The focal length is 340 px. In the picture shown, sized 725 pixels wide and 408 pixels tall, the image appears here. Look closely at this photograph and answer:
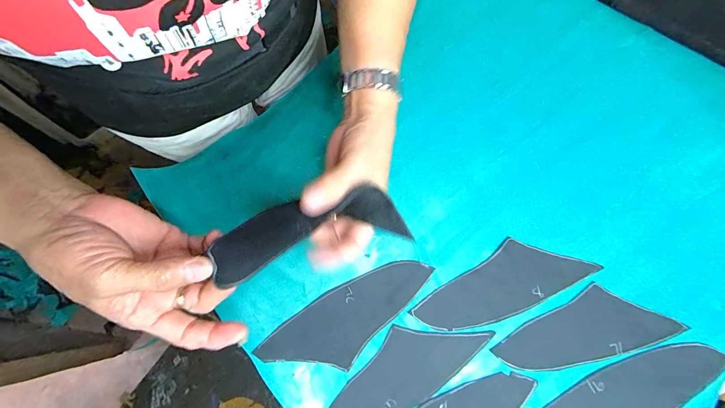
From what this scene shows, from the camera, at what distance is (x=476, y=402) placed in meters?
0.33

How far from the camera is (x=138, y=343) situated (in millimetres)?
1042

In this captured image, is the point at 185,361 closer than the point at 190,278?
No

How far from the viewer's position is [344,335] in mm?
345

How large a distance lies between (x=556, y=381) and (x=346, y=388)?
0.691 ft

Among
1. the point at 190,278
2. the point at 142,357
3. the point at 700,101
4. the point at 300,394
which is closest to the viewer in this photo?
the point at 190,278

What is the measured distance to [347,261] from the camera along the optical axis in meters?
0.36

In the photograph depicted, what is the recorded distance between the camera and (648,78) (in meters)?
0.41

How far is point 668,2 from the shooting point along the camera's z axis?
0.75 metres

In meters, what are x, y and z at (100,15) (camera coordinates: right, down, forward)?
(-0.137, -0.099, 0.176)

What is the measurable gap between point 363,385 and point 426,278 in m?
0.12

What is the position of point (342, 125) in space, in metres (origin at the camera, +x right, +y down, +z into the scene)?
(-0.018, -0.072, 0.309)

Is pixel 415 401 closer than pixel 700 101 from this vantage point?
Yes

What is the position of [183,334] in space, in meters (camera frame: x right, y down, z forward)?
(-0.129, 0.094, 0.241)

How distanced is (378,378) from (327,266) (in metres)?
0.12

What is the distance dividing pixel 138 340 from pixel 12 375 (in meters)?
0.37

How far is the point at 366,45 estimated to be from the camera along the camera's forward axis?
29.1cm

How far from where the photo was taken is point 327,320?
1.147ft

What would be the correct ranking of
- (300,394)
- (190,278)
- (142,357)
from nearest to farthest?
(190,278) < (300,394) < (142,357)

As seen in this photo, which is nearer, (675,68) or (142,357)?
(675,68)

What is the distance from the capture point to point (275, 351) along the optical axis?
33.6cm

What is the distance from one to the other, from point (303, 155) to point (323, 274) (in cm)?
14.1

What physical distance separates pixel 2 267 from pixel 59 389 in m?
0.40
